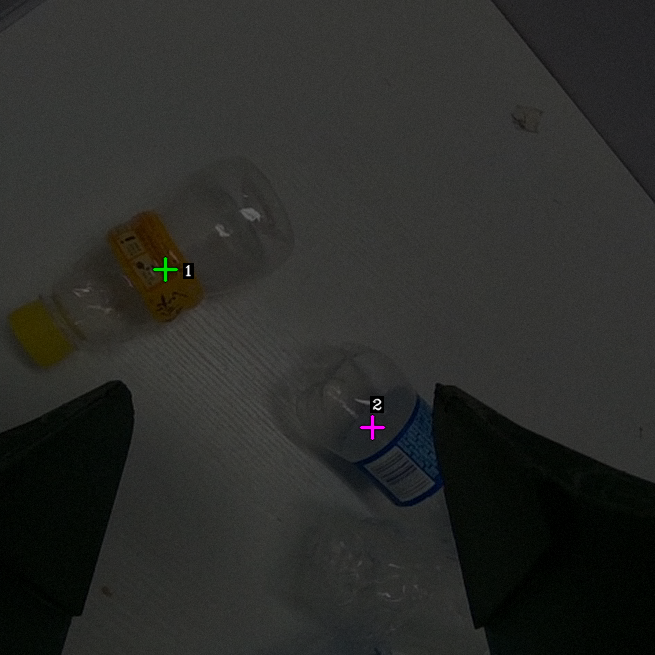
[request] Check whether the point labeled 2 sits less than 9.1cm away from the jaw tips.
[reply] nope
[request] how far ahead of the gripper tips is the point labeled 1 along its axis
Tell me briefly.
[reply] 10.7cm from the fingertips.
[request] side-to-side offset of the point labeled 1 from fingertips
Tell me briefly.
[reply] My estimate is 6.0cm left.
